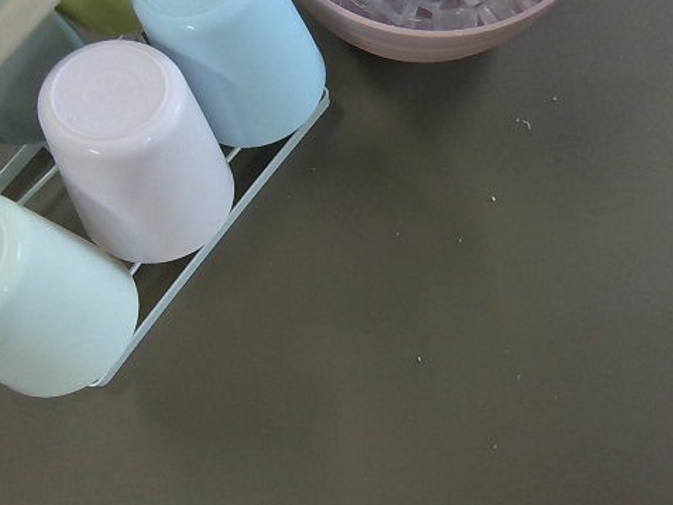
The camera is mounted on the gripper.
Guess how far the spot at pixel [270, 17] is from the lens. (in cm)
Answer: roughly 27.4 centimetres
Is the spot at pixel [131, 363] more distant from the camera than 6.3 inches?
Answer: yes
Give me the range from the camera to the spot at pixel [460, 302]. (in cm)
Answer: roughly 39.6 centimetres
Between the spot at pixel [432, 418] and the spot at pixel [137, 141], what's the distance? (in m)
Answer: roughly 0.232 metres
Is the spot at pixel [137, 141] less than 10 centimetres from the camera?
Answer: no
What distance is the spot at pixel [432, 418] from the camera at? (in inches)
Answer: roughly 15.1 inches
